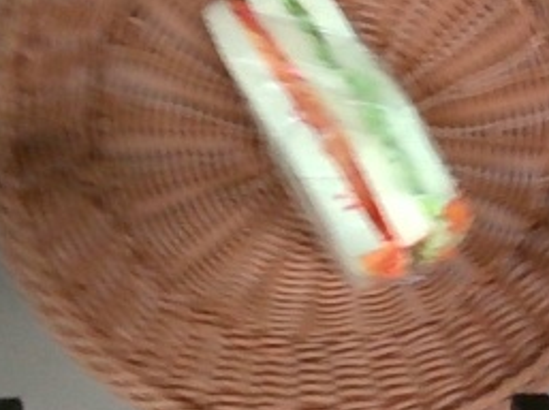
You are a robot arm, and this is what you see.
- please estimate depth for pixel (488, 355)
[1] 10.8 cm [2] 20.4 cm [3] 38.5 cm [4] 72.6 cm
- [3] 38.5 cm
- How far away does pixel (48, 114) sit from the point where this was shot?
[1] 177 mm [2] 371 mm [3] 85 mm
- [2] 371 mm
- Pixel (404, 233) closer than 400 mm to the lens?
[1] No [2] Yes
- [2] Yes
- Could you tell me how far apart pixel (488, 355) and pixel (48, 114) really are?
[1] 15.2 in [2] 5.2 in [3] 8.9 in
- [3] 8.9 in
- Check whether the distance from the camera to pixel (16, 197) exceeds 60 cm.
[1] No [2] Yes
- [1] No
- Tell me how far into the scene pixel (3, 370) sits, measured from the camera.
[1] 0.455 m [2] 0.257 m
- [1] 0.455 m
